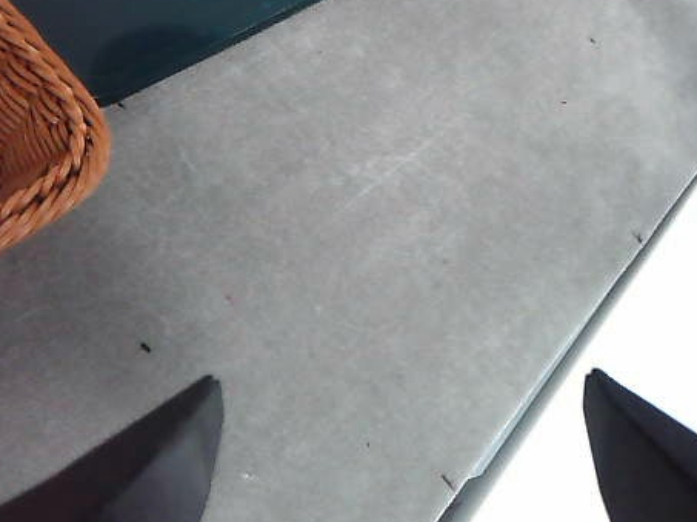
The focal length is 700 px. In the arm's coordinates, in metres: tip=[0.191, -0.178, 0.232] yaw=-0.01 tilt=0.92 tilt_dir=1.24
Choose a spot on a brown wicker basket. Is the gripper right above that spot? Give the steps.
Brown wicker basket: at (5, 137)
Going straight down, the gripper lands at: (220, 519)
Offset right in the image ≈ -0.110 m
Offset up in the image ≈ 0.139 m
Image right, in the arm's axes = (cos(yaw), sin(yaw)) = (cos(-0.01), sin(-0.01)) = (1.000, -0.010)
Image up, in the arm's axes = (-sin(yaw), cos(yaw)) = (0.010, 1.000)
Move = offset right * image right + offset up * image up = -0.110 * (1.000, -0.010) + 0.139 * (0.010, 1.000) = (-0.109, 0.140) m
Goal = tip + move = (0.191, -0.178) + (-0.109, 0.140) = (0.082, -0.038) m
Distance to move = sqrt((-0.109)^2 + 0.140^2) = 0.177 m
Lined up (within 0.02 m)? 0.177 >= 0.02, so no
